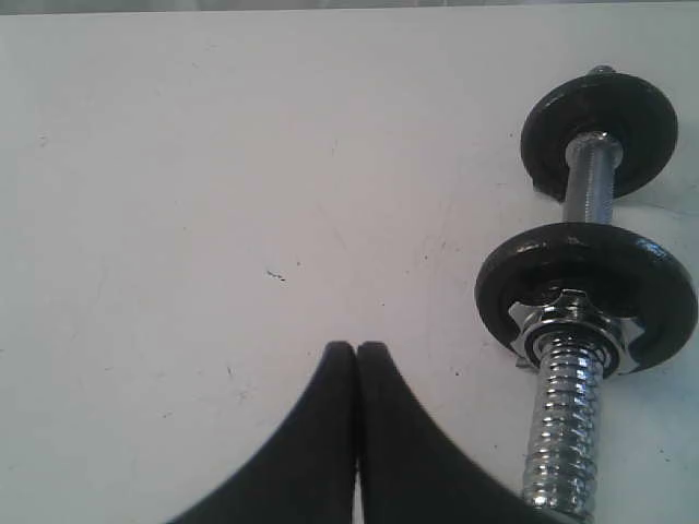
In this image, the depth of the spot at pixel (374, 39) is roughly 57.9 cm.
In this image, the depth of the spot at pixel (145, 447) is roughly 24.1 cm.
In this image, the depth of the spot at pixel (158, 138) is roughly 44.1 cm.
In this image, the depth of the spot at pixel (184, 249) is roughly 33.9 cm.
